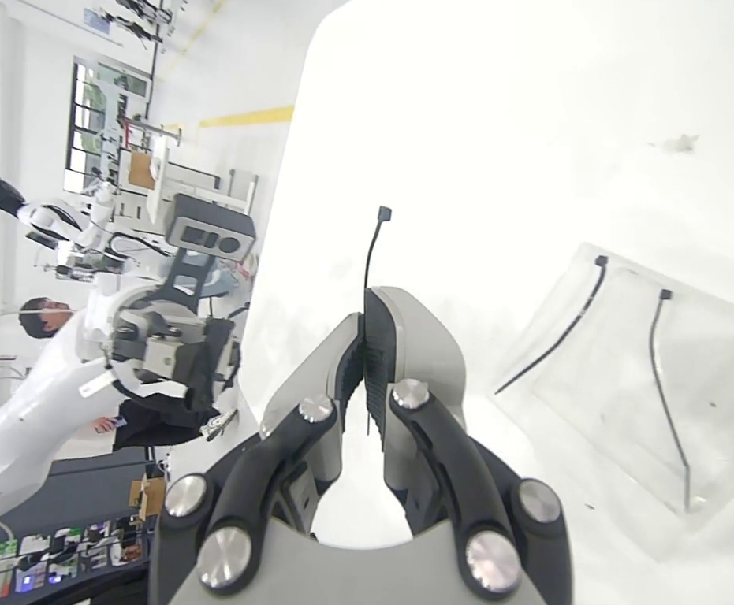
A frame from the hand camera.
Operator: Range to the point at <265, 89>?
Robot: ~278.2 cm
Operator: What's the depth to the point at <358, 25>?
Robot: ~43.8 cm
Operator: Distance from camera: which is greater, the point at <705, 212> or the point at <264, 161>?
Robot: the point at <264, 161>
Operator: how far away is the point at <89, 502> from the camera in this shot
Robot: ~383.1 cm
